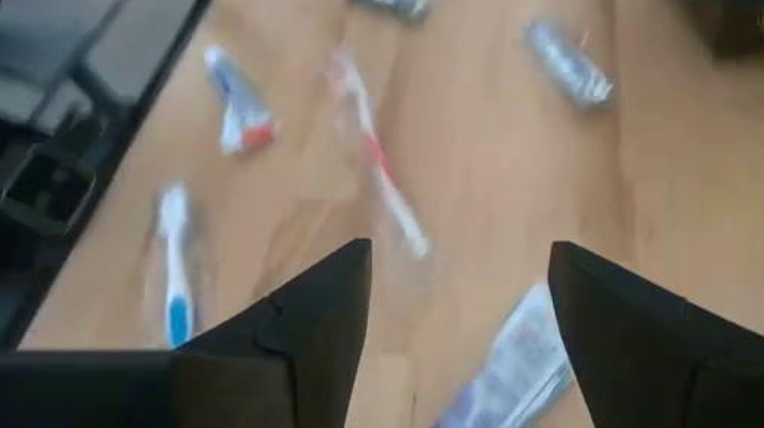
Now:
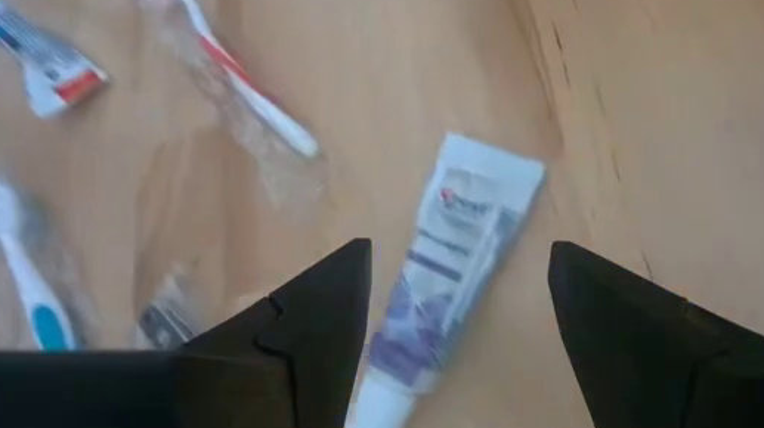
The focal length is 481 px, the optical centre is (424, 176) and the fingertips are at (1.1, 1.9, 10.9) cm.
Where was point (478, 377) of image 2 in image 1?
out of view
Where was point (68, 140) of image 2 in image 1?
[236, 173]
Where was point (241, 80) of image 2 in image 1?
[386, 175]
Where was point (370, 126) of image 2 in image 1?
[476, 247]
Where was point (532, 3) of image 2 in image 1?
[635, 196]
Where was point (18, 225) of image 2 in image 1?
[181, 224]
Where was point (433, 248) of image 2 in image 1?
[504, 370]
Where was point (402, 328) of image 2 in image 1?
[460, 426]
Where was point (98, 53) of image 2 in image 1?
[278, 112]
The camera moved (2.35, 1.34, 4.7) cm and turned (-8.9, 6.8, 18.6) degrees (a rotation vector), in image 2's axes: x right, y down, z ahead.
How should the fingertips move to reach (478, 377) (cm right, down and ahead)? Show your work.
Match in image 1: out of view, so can't triangulate
Depth by eye ≈ 15.3 cm
Right of the camera = (x - centre x) · depth / focal length = (478 - 424) · 15.3 / 481 = 1.7 cm
Down from the camera = (y - centre y) · depth / focal length = (377 - 176) · 15.3 / 481 = 6.4 cm
From the fingertips = (right, down, depth) - fingertips = (1.7, 6.4, 15.3) - (1.1, 1.9, 10.9) = (0.6, 4.5, 4.4) cm
Between the fingers? no
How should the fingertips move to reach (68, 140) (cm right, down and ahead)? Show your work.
Match in image 1: (236, 173)
Lens distortion: small
With the camera's turn undone = (236, 173) rotated by (8.9, -6.8, -18.6) degrees = (164, 170)
Disparity in x = 164 - 68 = 96 px
Pixels from centre = 164 - 424 = -260 px
Depth = (focal length · move right - pixels from centre · move ahead) / disparity = (481 · 2.35 - (-260) · 4.7) / 96 = (1130.35 - (-1222)) / 96 = 2352.35 / 96 = 24.5 cm
Right of the camera ≈ -18.4 cm
Down from the camera ≈ -1.8 cm
From the fingertips = (right, down, depth) - fingertips = (-18.4, -1.8, 24.5) - (1.1, 1.9, 10.9) = (-19.5, -3.7, 13.6) cm
Between the fingers? no
